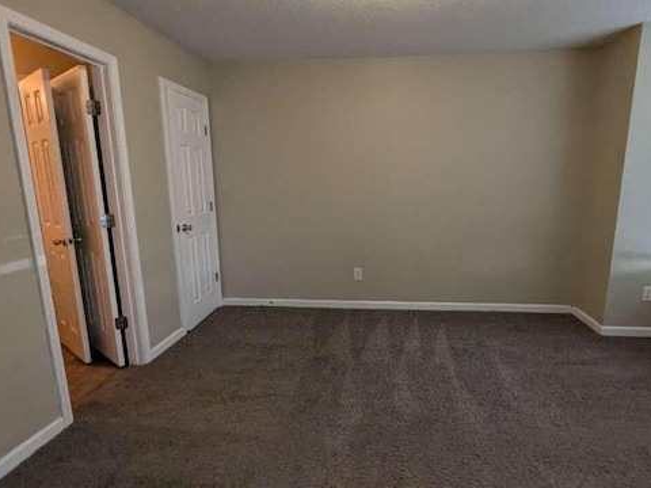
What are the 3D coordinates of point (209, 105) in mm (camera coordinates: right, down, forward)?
(-1118, -1368, 3568)

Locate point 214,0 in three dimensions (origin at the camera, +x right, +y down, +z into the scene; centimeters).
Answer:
(-67, -152, 226)

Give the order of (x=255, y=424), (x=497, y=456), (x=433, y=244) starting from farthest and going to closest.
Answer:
1. (x=433, y=244)
2. (x=255, y=424)
3. (x=497, y=456)

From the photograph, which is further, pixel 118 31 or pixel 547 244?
pixel 547 244

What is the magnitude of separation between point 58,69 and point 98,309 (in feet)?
5.70

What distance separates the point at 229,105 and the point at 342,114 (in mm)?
1118

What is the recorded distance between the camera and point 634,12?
88.5 inches

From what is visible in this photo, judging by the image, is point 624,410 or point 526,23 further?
point 526,23

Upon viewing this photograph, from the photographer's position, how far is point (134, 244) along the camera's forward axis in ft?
8.60

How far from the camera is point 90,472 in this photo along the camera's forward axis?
5.78 feet

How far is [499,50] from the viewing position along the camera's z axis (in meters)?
3.01

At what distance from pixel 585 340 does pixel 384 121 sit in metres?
2.62

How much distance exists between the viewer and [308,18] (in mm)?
2463

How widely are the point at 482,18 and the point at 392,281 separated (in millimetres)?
2361

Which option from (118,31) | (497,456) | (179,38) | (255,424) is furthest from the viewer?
(179,38)

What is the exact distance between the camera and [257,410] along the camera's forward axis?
2.17 m

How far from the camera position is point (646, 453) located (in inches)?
64.4

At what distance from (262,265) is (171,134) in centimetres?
151

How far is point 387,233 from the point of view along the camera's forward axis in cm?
354

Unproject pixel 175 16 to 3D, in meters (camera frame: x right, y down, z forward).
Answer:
(-1.02, -1.57, 2.52)

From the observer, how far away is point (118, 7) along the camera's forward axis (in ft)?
7.88

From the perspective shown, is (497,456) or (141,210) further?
(141,210)

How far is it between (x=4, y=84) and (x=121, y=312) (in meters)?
1.55
